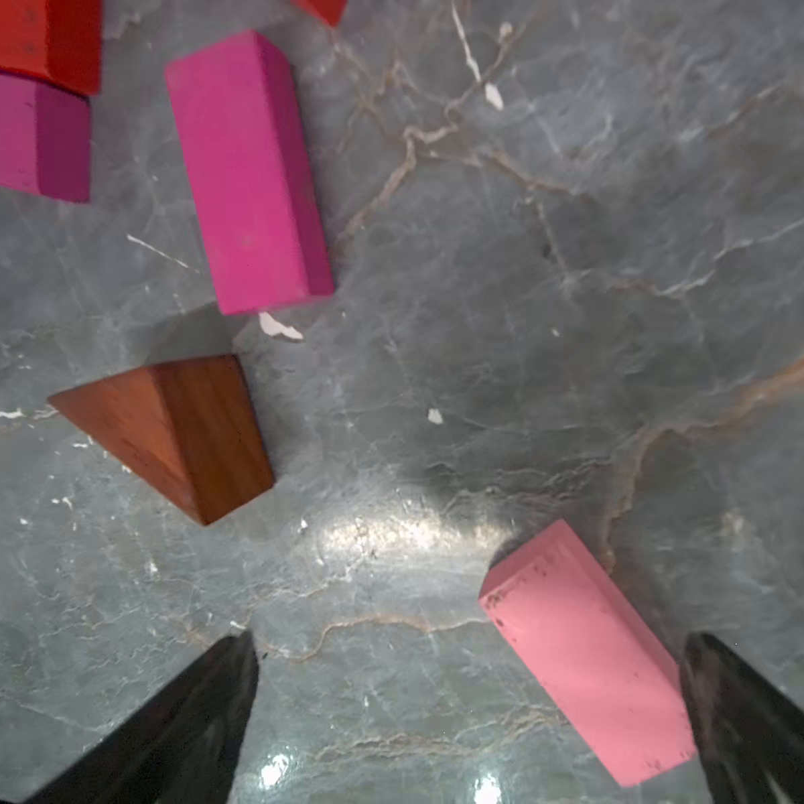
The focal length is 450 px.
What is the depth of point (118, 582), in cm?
17.3
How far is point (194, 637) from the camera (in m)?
0.17
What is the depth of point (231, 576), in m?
0.16
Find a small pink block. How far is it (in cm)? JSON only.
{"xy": [235, 104], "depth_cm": 11.2}
